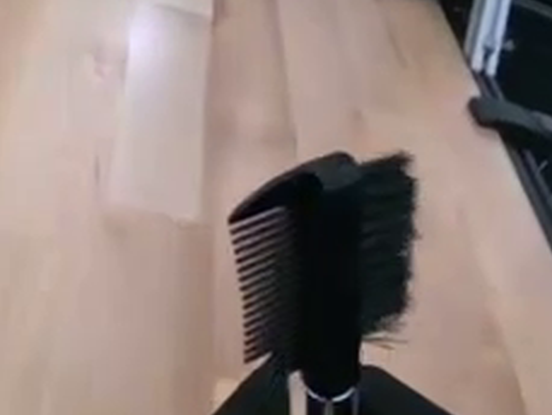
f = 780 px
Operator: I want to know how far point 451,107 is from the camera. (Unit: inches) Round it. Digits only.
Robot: 21
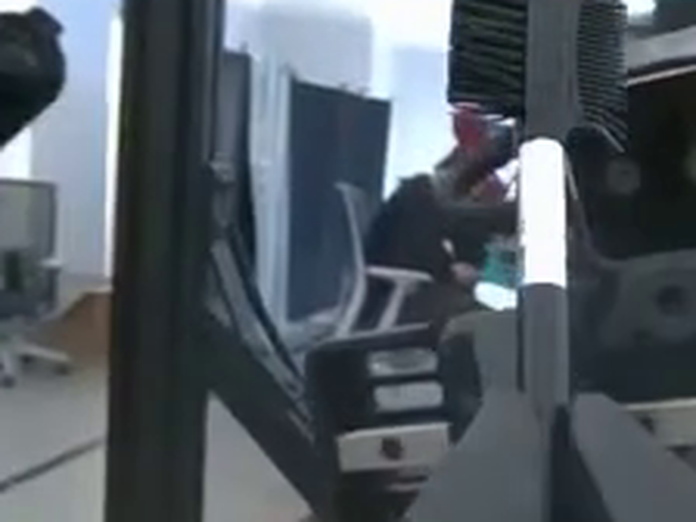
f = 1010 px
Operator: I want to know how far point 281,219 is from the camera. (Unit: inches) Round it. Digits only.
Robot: 202
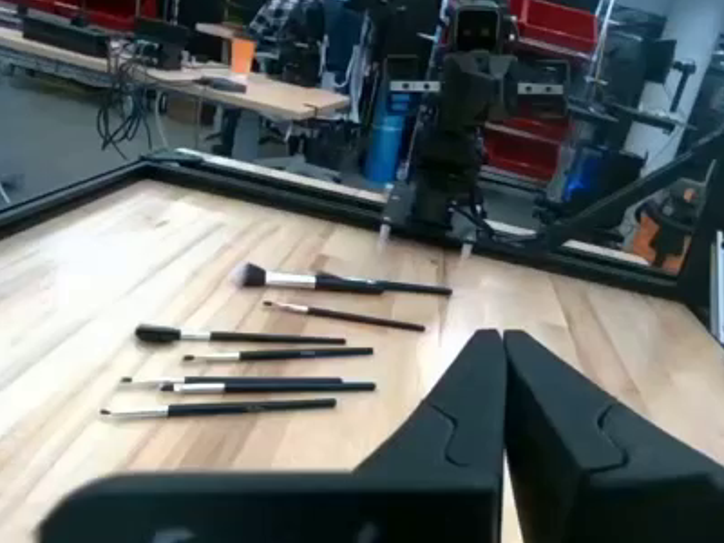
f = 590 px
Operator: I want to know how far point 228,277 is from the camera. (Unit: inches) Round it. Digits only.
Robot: 23
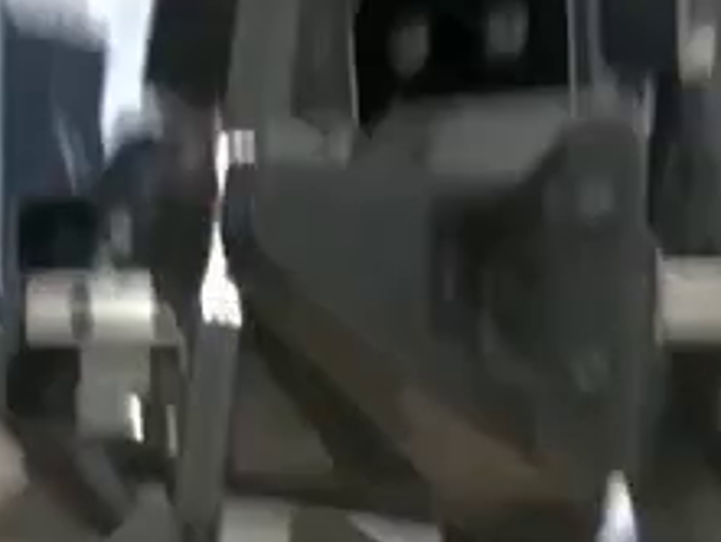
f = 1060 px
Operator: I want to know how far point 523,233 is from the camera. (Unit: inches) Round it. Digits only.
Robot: 6
